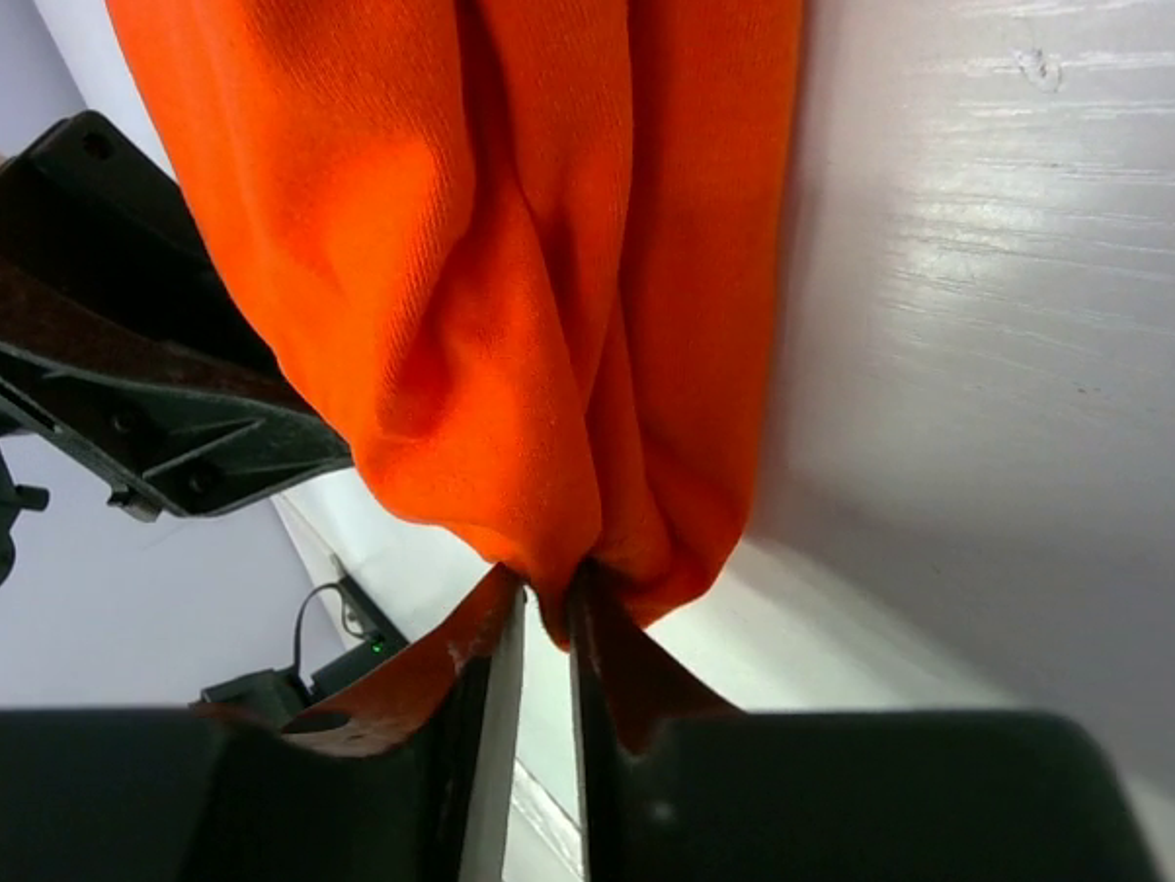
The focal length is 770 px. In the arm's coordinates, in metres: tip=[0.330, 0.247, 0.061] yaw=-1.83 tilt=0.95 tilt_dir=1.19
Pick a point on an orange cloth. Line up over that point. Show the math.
Orange cloth: pixel (488, 215)
Where the gripper would land: (675, 499)
Gap right in the picture: about -0.004 m
Gap up in the picture: about 0.071 m
Picture right, in the arm's axes = (cos(yaw), sin(yaw)) = (cos(-1.83), sin(-1.83)) = (-0.256, -0.967)
Picture up, in the arm's axes = (-sin(yaw), cos(yaw)) = (0.967, -0.256)
Move = gap right * picture right + gap up * picture up = -0.004 * (-0.256, -0.967) + 0.071 * (0.967, -0.256) = (0.070, -0.014) m
New position = tip + move = (0.330, 0.247) + (0.070, -0.014) = (0.400, 0.233) m
Length of the move = sqrt(0.070^2 + (-0.014)^2) = 0.071 m
Lined up already (within 0.02 m)? 0.071 >= 0.02, so no
